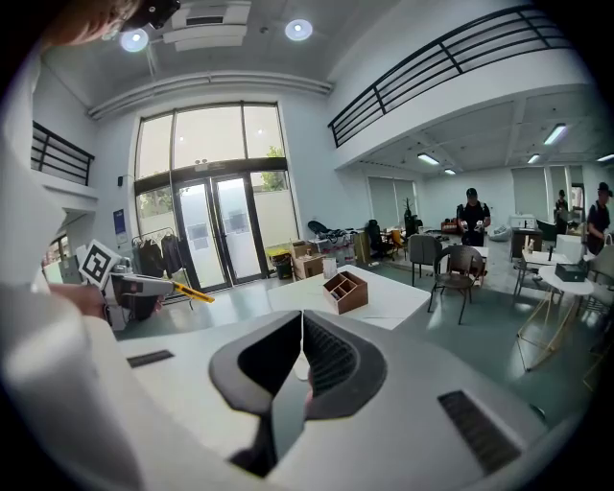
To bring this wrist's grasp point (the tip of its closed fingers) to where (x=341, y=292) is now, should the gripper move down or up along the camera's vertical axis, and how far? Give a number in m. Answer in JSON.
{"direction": "down", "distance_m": 0.192}

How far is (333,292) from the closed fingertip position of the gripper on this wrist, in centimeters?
62.2

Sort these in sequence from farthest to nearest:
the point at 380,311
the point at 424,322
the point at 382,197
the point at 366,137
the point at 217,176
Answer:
1. the point at 382,197
2. the point at 217,176
3. the point at 366,137
4. the point at 424,322
5. the point at 380,311

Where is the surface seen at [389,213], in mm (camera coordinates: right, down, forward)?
(2918, -997, 4689)

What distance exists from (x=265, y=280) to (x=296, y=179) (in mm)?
2420

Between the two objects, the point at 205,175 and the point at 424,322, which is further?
the point at 205,175

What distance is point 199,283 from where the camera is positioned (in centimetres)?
273.3

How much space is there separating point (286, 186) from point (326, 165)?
1162 mm

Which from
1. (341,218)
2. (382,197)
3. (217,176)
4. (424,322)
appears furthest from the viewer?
(382,197)

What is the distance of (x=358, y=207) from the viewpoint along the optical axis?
3.901 meters

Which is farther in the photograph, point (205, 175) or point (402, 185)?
point (402, 185)

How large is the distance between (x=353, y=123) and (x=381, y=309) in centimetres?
383.2

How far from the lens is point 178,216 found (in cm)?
247.8

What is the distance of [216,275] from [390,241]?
4681mm

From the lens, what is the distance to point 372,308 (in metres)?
0.603

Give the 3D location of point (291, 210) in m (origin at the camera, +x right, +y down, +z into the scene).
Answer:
(-0.365, -0.755, 3.469)

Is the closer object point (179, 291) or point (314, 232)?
point (179, 291)

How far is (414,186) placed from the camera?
4.873 metres

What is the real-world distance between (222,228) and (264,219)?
95.6 cm

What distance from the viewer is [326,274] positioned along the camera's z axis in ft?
3.353

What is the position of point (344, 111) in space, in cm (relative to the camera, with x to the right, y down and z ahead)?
(91.1, -306.8, 270.0)

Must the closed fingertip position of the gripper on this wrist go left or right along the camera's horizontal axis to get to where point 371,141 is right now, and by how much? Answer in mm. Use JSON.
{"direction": "right", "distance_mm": 1260}

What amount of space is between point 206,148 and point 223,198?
1247mm

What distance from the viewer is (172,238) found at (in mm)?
2181

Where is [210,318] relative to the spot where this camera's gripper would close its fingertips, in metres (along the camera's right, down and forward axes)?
(-1.515, 1.180, 1.809)

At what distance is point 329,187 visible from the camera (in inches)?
137.93

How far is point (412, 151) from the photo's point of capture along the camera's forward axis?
2913 millimetres
